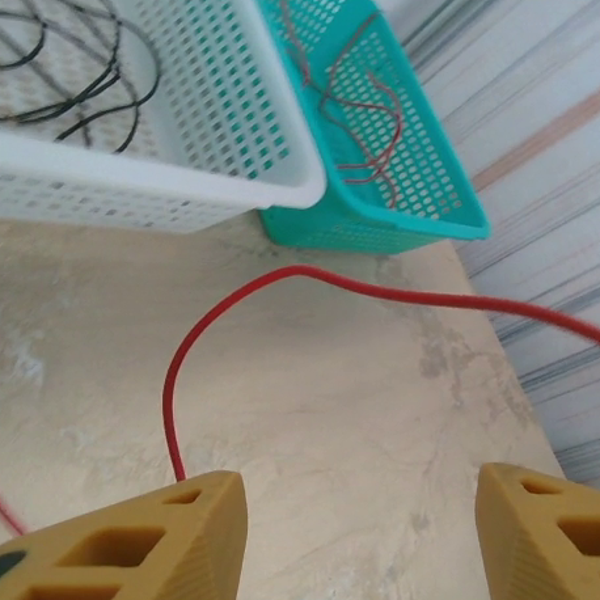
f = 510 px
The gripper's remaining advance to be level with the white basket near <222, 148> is 0.313 metres.
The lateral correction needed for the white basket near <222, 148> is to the left.
